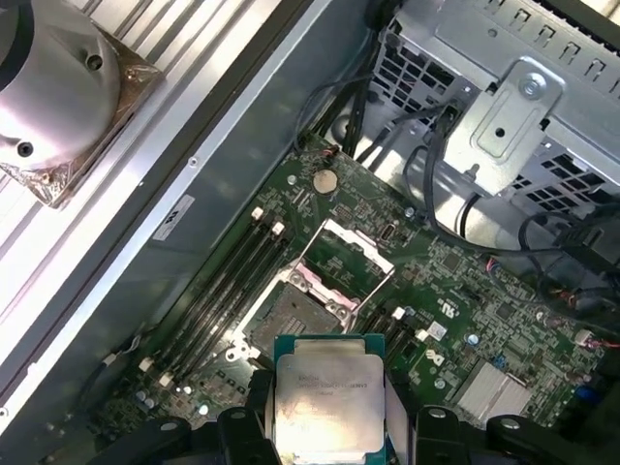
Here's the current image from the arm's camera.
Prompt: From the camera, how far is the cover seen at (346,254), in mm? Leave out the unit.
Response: 316

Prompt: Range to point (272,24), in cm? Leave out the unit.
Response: 17.6

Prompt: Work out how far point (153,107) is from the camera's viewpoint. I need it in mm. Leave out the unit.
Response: 353

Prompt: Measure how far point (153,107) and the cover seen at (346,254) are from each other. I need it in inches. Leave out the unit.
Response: 8.8

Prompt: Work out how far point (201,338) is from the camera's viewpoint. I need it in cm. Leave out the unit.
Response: 31.2

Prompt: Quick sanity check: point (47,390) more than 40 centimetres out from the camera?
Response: Nope.

